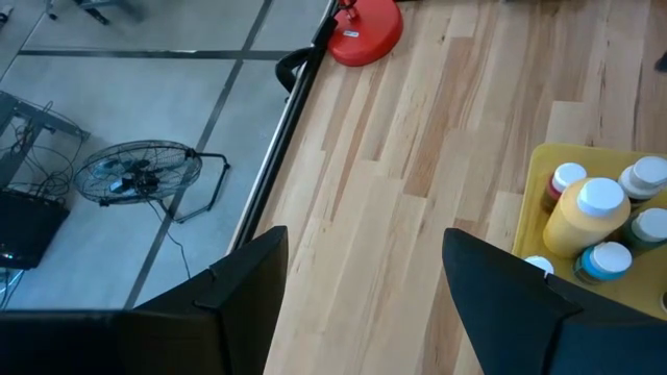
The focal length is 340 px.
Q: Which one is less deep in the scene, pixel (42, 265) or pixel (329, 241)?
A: Pixel (329, 241).
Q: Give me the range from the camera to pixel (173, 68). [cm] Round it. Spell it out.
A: Two hundred forty-five centimetres.
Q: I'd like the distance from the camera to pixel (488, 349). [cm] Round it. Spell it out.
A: Eight centimetres.
